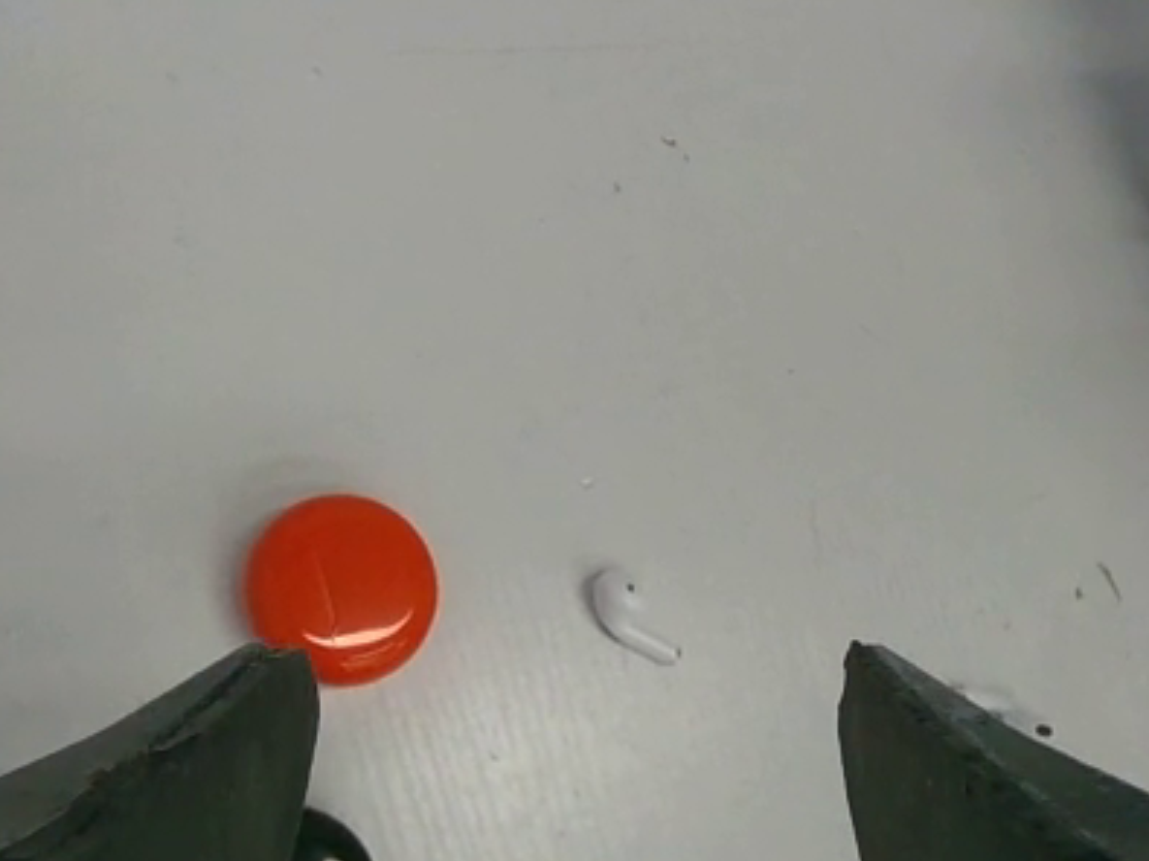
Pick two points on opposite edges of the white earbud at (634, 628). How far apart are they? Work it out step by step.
Actual span ≈ 3.2 cm
Edges: (597, 573), (657, 662)
Span in the image = √((657 - 597)² + (662 - 573)²) = 107 px
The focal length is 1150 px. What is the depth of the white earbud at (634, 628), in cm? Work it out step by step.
Depth = focal length · actual span / span in the image = 1150 · 3.2 / 107 = 34.4 cm
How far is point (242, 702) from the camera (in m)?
0.122
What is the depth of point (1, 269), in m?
0.288
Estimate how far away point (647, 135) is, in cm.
36.9
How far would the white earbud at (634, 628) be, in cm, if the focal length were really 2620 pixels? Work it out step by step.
Depth = focal length · actual span / span in the image = 2620 · 3.2 / 107 = 78.4 cm
